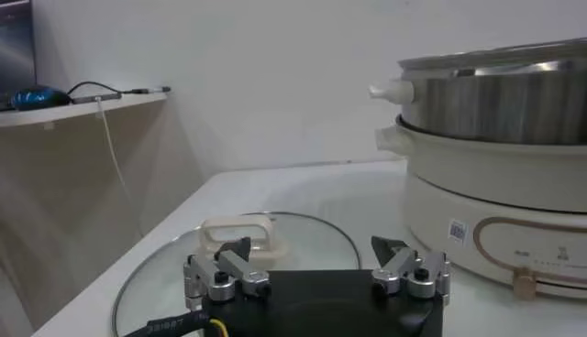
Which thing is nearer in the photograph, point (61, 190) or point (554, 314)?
point (554, 314)

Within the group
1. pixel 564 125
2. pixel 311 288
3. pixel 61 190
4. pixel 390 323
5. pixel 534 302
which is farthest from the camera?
pixel 61 190

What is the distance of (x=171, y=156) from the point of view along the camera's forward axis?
775 millimetres

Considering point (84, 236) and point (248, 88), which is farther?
point (84, 236)

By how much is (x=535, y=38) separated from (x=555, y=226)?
50.6 centimetres

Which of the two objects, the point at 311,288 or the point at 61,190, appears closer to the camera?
the point at 311,288

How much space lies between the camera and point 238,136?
73.3 cm

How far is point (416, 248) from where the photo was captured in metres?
0.373

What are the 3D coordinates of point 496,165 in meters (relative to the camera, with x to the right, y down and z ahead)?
(0.174, -0.005, 0.259)

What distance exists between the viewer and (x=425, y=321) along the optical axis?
0.440ft

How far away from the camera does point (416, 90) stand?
1.036 feet

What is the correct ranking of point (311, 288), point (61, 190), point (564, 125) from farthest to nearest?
point (61, 190)
point (564, 125)
point (311, 288)

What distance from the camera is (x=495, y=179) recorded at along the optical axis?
265 mm

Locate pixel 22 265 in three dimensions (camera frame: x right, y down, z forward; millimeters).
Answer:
(-901, 308, 981)

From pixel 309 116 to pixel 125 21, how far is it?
477 millimetres

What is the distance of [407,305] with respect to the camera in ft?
0.471

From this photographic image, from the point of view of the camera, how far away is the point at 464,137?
0.273 metres

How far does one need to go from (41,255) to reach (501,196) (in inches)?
48.74

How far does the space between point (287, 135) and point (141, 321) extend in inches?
19.45

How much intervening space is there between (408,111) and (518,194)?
0.457ft

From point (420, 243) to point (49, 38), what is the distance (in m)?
0.930

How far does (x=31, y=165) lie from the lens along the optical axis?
2.767 feet

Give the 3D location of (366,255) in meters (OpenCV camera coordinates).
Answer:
(0.087, 0.104, 0.374)
